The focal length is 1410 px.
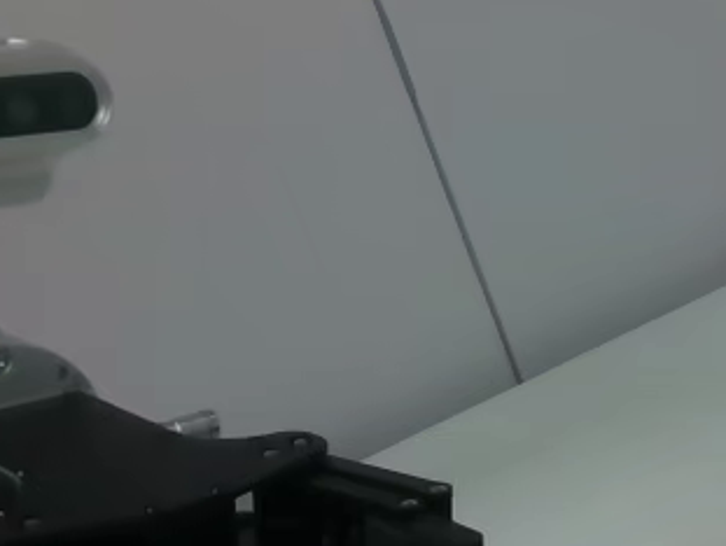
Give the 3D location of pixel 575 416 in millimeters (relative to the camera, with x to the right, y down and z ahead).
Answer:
(116, 78, 767)

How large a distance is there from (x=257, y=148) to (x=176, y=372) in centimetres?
14.2

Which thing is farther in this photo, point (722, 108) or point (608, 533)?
point (722, 108)

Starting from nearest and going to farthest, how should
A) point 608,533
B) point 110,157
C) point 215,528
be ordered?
point 215,528 < point 608,533 < point 110,157

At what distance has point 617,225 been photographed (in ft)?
2.963

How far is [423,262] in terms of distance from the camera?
2.880 feet

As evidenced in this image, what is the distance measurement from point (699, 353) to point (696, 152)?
0.585 feet

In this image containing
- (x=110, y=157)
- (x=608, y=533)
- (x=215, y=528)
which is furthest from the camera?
(x=110, y=157)

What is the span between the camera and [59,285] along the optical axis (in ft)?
2.719

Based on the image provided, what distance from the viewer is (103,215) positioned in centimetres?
82.8

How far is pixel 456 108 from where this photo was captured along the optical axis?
0.867 meters

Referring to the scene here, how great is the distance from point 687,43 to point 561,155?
0.346 ft

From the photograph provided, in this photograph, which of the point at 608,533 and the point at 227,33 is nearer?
the point at 608,533

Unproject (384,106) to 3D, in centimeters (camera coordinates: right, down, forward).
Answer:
(1.3, -9.9, 85.6)

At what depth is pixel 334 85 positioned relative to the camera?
0.847 metres

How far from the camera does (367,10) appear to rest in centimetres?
84.5

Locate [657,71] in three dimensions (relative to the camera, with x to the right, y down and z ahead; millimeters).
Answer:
(184, -126, 892)

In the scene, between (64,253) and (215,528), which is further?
(64,253)

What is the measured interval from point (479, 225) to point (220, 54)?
0.188m

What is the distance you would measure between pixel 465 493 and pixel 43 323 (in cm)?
27.4

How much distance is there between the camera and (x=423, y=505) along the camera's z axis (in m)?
0.347

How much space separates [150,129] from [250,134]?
58 mm

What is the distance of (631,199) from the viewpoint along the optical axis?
0.903 m
